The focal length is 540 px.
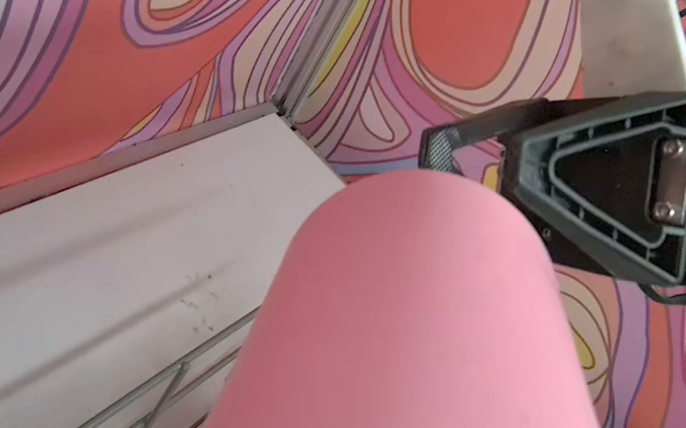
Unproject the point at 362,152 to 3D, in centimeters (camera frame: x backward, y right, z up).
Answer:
(-81.5, 3.3, 8.9)

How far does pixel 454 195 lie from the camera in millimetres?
104

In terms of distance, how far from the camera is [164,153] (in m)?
0.65

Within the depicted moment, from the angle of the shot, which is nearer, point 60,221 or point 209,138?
point 60,221

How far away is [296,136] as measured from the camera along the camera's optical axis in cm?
77.5

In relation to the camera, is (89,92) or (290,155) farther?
(290,155)

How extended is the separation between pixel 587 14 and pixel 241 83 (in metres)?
0.57

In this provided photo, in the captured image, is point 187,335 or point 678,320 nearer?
point 187,335

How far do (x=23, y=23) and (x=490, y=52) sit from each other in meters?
0.49

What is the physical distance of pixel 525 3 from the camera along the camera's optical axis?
24.17 inches

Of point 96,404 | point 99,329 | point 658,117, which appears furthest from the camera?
point 99,329

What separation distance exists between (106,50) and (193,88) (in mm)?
151

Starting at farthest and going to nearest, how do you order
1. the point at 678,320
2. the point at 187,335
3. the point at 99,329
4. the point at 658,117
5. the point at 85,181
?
the point at 678,320 > the point at 85,181 > the point at 187,335 > the point at 99,329 > the point at 658,117

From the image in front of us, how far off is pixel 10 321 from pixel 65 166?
0.18m

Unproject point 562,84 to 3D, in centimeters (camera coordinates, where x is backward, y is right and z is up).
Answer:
(-62.1, 26.3, 14.5)

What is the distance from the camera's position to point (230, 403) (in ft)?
0.26

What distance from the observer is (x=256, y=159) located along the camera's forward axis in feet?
2.31

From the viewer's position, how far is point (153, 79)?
0.59 metres

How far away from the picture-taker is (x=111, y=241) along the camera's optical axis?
1.730 ft

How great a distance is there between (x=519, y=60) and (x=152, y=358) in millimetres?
501

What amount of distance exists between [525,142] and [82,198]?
48.7 centimetres

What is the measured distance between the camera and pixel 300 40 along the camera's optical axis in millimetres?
768

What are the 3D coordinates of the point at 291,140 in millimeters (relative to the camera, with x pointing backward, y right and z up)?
(-763, -69, 98)
